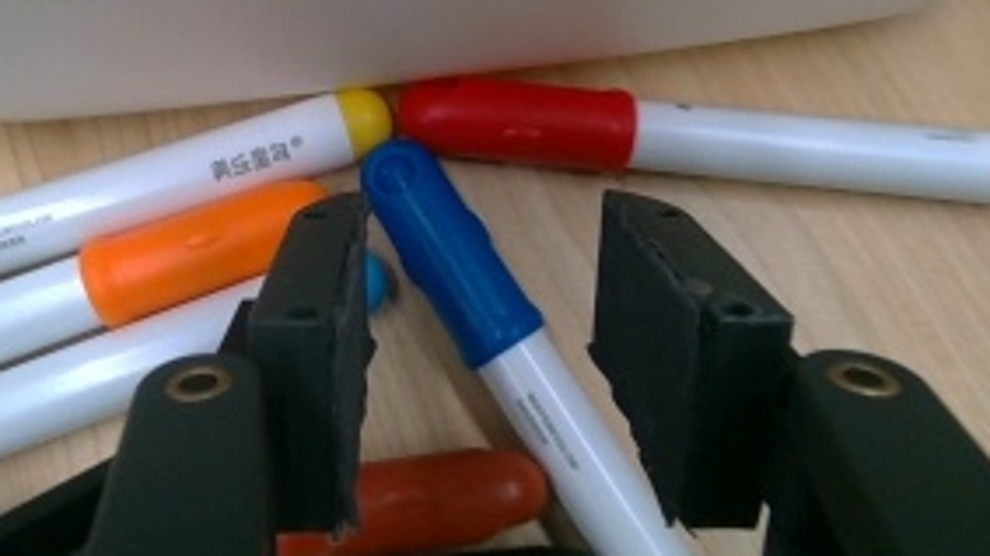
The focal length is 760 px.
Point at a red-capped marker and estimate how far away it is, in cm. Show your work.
Pixel: (477, 120)
Edge pixels: (722, 176), (728, 110)
Size in pixels = √((728 − 722)² + (176 − 110)²) = 66 px
Real size ≈ 1.3 cm
Distance = focal length × real size / size in pixels = 760 × 1.3 / 66 = 15.0 cm
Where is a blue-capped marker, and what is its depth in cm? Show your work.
Pixel: (439, 232)
Edge pixels: (504, 412), (569, 370)
Size in pixels = √((569 − 504)² + (412 − 370)²) = 77 px
Real size ≈ 1.4 cm
Distance = focal length × real size / size in pixels = 760 × 1.4 / 77 = 13.8 cm
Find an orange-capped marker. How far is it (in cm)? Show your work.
Pixel: (442, 501)
Edge pixels: (402, 460), (418, 550)
Size in pixels = √((418 − 402)² + (550 − 460)²) = 91 px
Real size ≈ 1.5 cm
Distance = focal length × real size / size in pixels = 760 × 1.5 / 91 = 12.5 cm
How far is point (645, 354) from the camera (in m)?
0.084
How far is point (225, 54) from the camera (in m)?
0.134
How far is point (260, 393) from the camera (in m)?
0.065
